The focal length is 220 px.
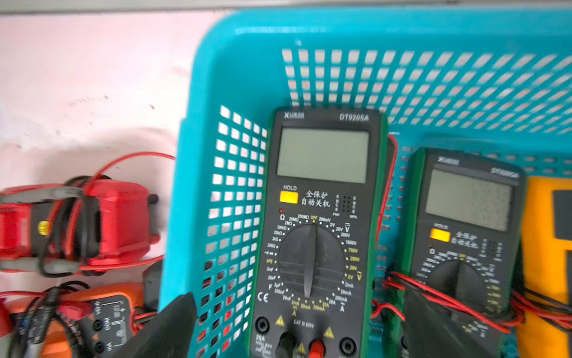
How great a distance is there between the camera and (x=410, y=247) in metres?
0.171

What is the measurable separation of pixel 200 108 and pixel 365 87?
11.1 cm

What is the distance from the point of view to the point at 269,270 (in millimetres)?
151

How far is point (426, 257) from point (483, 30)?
0.140m

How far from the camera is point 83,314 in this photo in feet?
0.702

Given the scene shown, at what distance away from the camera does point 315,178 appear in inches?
6.08

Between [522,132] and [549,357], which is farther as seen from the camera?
[522,132]

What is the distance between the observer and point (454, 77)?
0.442ft

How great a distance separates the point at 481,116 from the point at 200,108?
0.205 metres

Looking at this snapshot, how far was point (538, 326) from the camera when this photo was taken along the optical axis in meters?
0.153

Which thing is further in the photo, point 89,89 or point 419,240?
point 89,89

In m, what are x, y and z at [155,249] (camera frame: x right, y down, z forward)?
(-0.142, 0.072, 0.249)

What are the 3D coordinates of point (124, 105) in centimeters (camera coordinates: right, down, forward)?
(-18.7, -7.9, 26.5)

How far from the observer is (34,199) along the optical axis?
0.658 feet

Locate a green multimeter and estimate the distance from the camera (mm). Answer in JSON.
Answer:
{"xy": [320, 224], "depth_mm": 148}

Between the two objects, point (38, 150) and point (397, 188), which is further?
point (38, 150)

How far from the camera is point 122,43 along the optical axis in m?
0.271

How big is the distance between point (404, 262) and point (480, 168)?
0.089 meters
